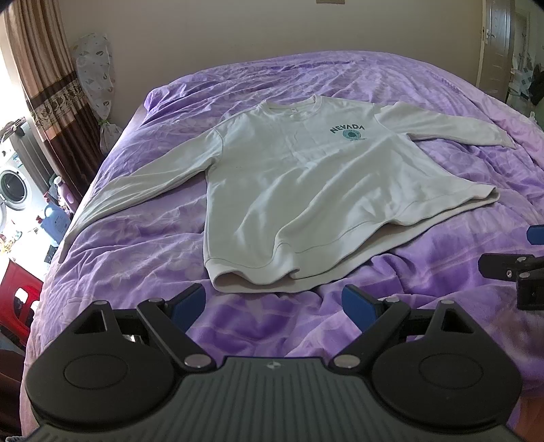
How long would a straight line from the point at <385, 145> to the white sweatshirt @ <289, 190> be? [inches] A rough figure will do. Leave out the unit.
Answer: 11
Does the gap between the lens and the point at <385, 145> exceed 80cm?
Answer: No
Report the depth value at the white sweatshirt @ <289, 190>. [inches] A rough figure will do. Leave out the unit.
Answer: 17
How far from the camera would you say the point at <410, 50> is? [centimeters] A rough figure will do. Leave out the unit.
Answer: 168
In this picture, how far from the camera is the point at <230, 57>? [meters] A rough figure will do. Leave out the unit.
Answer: 1.68
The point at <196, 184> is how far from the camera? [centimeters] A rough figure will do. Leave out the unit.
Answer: 49
